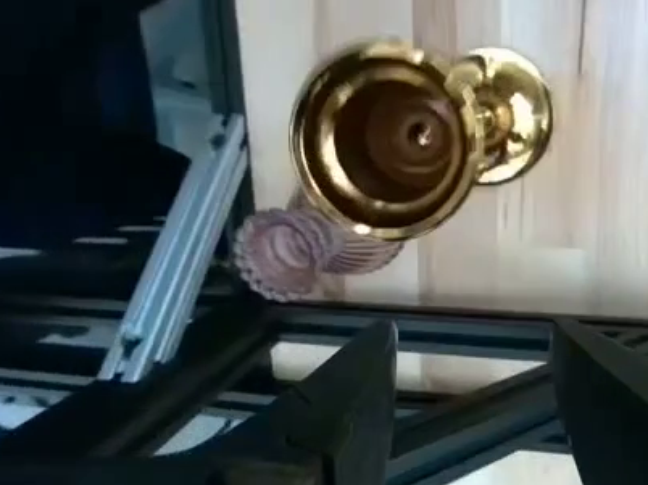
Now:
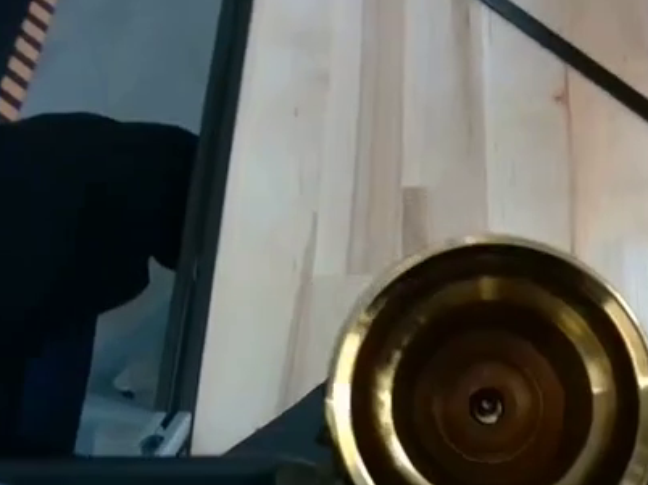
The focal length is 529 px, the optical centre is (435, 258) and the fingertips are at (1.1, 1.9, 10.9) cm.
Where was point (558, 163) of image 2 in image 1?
out of view
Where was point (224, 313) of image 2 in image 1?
[251, 9]
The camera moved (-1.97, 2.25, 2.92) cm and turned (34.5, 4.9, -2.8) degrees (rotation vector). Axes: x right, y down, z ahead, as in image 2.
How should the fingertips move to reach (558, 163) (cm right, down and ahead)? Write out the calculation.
Same point in image 1: out of view, so can't triangulate
Depth by eye ≈ 27.2 cm
Right of the camera = (x − centre x) × depth / focal length = (558 − 435) × 27.2 / 529 = 6.3 cm
Down from the camera = (y − centre y) × depth / focal length = (163 − 258) × 27.2 / 529 = -4.9 cm
Offset = (right, down, depth) − fingertips = (6.3, -4.9, 27.2) − (1.1, 1.9, 10.9) = (5.2, -6.8, 16.3) cm
Between the fingers? no
